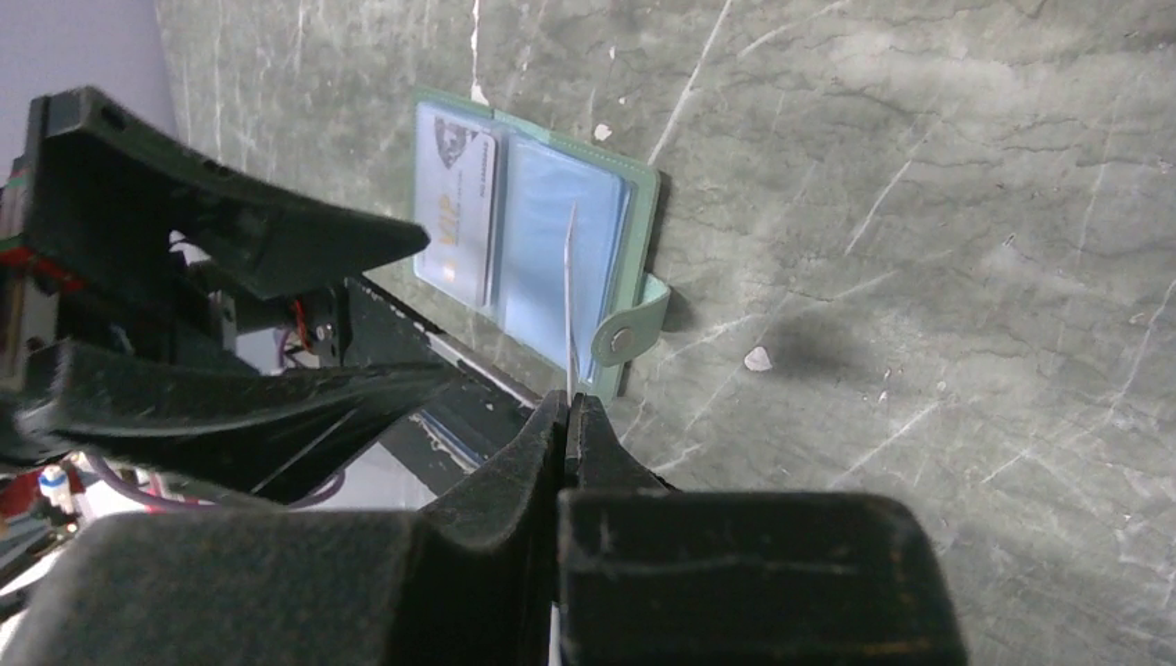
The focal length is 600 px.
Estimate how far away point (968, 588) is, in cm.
18.3
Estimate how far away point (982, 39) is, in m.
0.148
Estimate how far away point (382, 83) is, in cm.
33.7
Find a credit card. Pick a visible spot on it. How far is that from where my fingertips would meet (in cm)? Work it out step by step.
Where the fingertips would meet: at (575, 406), depth ≈ 14.9 cm
Credit card: at (455, 139), depth ≈ 28.0 cm
Forward = object depth − fingertip depth = 28.0 − 14.9 = 13.1 cm
Right of the fingertips ≈ -6.1 cm
Down from the fingertips ≈ -10.8 cm
Distance = √(forward² + right² + down²) = √(13.1² + (-6.1)² + (-10.8)²) = 18.0 cm
